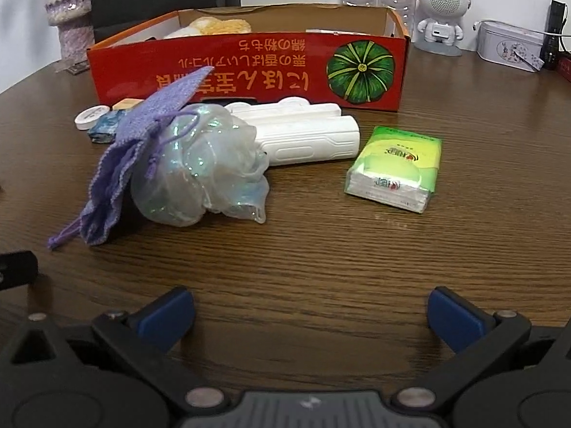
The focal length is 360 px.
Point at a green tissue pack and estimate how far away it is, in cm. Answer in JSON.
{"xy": [394, 168], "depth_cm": 20.6}
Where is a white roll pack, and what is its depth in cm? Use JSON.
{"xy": [307, 139], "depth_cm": 22.9}
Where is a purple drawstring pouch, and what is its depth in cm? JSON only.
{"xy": [132, 158], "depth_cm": 14.7}
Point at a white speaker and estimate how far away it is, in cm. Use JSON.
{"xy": [442, 18], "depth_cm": 48.9}
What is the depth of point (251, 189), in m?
0.182
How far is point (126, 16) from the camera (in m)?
0.487
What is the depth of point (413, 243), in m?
0.185
